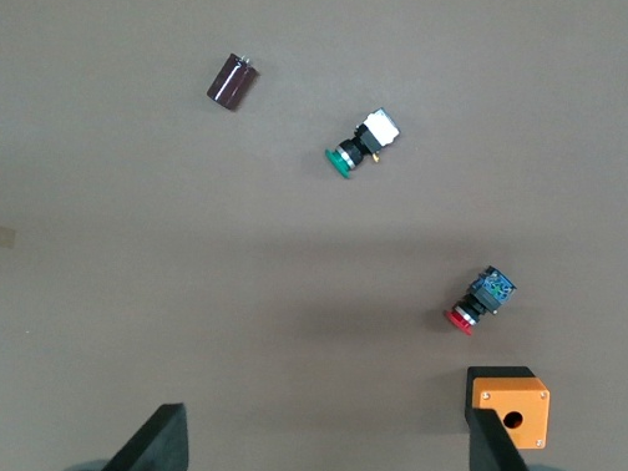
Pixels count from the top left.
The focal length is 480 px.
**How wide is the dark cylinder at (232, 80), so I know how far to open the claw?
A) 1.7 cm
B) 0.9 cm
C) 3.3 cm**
C) 3.3 cm

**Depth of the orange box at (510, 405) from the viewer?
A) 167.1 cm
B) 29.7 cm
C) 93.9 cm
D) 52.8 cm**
D) 52.8 cm

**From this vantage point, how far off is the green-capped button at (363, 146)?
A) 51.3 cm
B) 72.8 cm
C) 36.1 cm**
A) 51.3 cm

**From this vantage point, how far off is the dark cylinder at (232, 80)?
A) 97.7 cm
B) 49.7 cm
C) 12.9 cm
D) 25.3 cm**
B) 49.7 cm

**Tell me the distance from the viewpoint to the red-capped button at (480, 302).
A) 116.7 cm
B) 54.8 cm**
B) 54.8 cm

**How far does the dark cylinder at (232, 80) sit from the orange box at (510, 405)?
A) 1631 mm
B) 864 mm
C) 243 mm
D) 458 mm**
D) 458 mm

